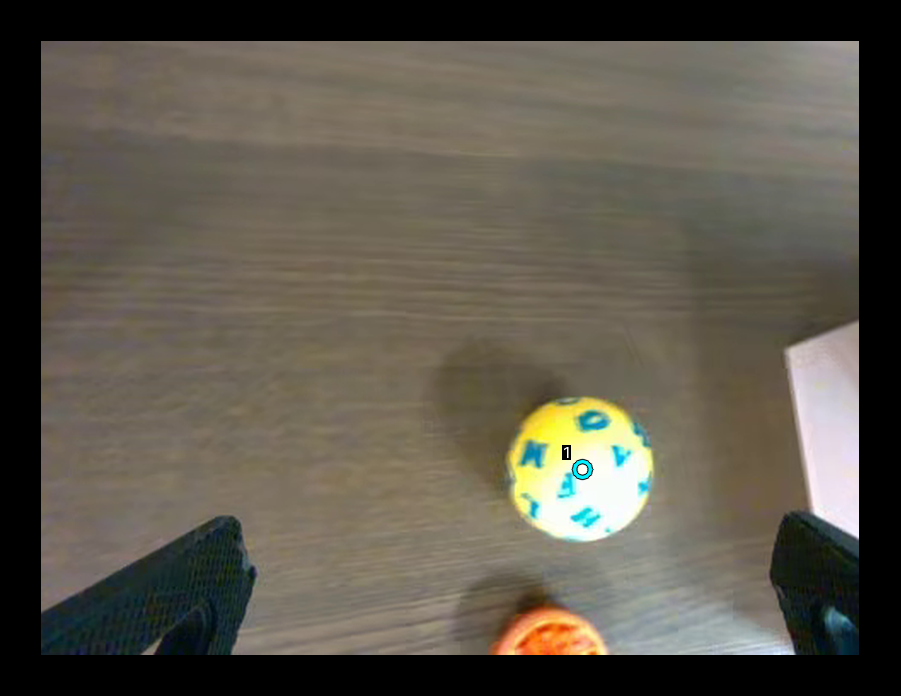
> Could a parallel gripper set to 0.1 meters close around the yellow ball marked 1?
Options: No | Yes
Yes
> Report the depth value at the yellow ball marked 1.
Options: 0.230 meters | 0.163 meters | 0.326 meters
0.230 meters
